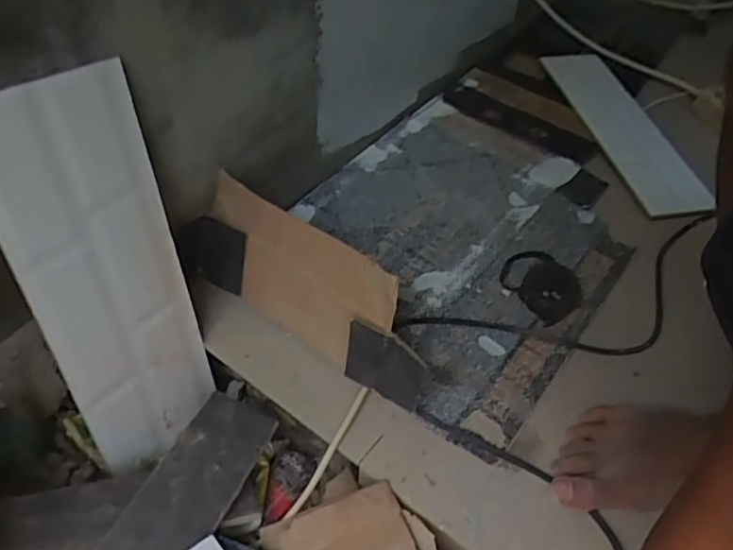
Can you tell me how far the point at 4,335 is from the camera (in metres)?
0.524

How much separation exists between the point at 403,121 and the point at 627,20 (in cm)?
61.3

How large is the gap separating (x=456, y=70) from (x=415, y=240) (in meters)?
0.436

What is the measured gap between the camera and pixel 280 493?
2.027 feet

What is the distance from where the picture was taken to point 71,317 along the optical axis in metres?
0.515

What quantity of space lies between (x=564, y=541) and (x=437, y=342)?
0.233 m

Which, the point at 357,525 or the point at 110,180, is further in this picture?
the point at 357,525

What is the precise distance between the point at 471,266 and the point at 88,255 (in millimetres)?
440

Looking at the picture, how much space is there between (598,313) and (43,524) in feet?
2.004

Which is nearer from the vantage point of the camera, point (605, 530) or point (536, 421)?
point (605, 530)

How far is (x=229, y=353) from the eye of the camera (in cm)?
64.1

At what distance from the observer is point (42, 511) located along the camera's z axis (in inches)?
20.75

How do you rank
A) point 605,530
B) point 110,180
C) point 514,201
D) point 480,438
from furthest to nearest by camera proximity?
point 514,201 → point 480,438 → point 605,530 → point 110,180

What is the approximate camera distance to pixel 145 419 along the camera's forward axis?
0.626 meters

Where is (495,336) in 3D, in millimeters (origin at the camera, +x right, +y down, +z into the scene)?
(146, 70, 683)

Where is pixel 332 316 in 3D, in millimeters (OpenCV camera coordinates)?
(-33, 41, 595)

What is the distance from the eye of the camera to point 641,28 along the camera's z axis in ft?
3.950

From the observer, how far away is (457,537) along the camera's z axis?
0.537 meters

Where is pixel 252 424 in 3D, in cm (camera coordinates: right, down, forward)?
(-11.3, 14.9, 60.2)

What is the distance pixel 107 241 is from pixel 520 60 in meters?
0.888

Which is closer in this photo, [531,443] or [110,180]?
[110,180]

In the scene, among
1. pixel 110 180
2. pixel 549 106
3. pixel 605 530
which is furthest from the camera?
pixel 549 106

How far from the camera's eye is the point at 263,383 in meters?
0.623
